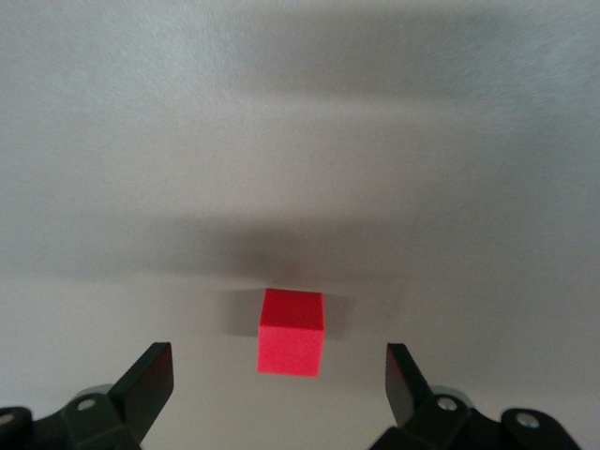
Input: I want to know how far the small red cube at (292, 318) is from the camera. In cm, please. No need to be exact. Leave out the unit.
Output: 20
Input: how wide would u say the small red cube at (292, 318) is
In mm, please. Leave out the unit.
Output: 34
